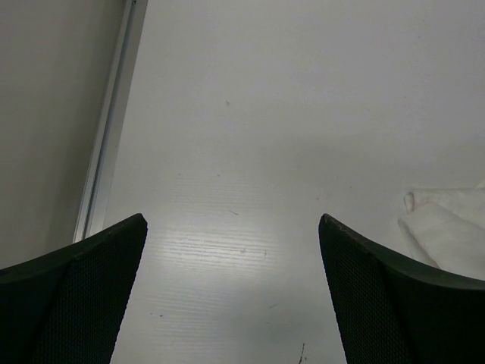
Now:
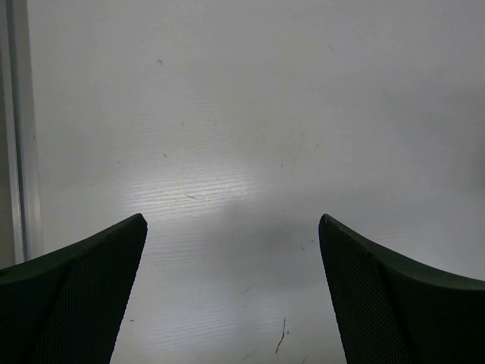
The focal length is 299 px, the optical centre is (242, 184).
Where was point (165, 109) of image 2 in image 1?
[224, 139]
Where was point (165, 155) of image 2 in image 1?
[218, 175]
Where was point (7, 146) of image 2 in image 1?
[92, 151]
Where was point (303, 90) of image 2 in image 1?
[341, 140]
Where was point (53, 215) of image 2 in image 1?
[115, 209]
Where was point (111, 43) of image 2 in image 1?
[191, 85]
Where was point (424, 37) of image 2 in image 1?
[450, 112]
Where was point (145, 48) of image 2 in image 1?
[216, 92]
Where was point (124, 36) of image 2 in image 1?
[202, 81]
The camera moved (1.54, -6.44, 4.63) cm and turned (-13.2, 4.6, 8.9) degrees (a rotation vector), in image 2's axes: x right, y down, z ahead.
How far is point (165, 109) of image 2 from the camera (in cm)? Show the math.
Match in image 1: (224, 139)
Lens distortion: small
Corrected for the turn = (224, 139) rotated by (13.2, -4.6, -8.9) degrees = (185, 70)
Disparity in y = 70 - 109 = -39 px
Pixels from centre = 70 - 184 = -114 px
Depth = (focal length * move down - pixels from centre * move ahead) / disparity = (299 * (-6.44) - (-114) * 4.63) / (-39) = (-1925.56 - (-527.82)) / (-39) = -1397.74 / (-39) = 35.8 cm
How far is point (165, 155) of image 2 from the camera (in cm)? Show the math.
Match in image 1: (218, 175)
Lens distortion: small
Corrected for the turn = (218, 175) rotated by (13.2, -4.6, -8.9) degrees = (186, 110)
Disparity in y = 110 - 155 = -45 px
Pixels from centre = 110 - 184 = -74 px
Depth = (focal length * move down - pixels from centre * move ahead) / disparity = (299 * (-6.44) - (-74) * 4.63) / (-45) = (-1925.56 - (-342.62)) / (-45) = -1582.94 / (-45) = 35.2 cm
